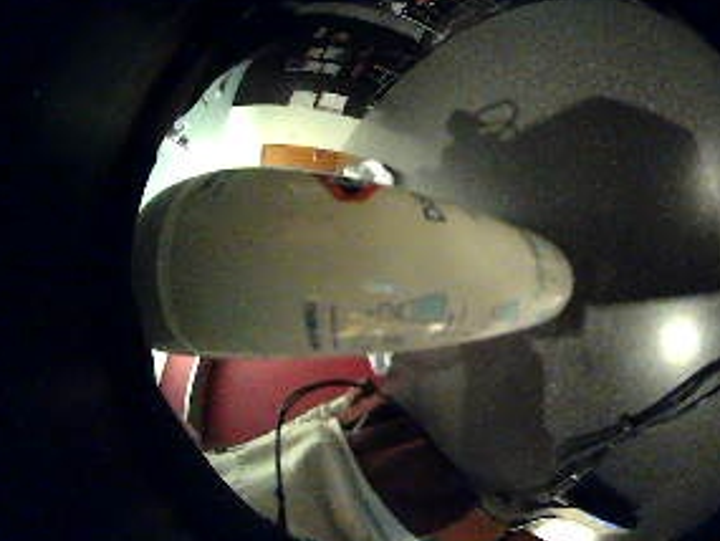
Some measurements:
What depth would a depth sensor at the camera report for pixel 524,241? Use a full sentence.

The estimated depth of pixel 524,241 from the camera is 5.4 centimetres.

Farther one, pixel 461,109 or pixel 498,185? Use a full sentence.

Of pixel 461,109 and pixel 498,185, the one sitting further away is pixel 461,109.

Please tell me the depth of pixel 415,274 as seen from the camera. Use a full sentence.

Pixel 415,274 sits 4.0 centimetres from the camera.

What's the 3D distance pixel 405,329 to pixel 461,109? Tell me briefly.

Straight-line distance, pixel 405,329 to pixel 461,109: 22.4 centimetres.

Relative to pixel 413,271, how far back does pixel 514,168 sit? Use a full sentence.

Relative to pixel 413,271, pixel 514,168 is further back by 5.7 centimetres.

In this photo, does pixel 405,329 lie less than 6.1 centimetres from the point the shot was taken from? True or false?

true

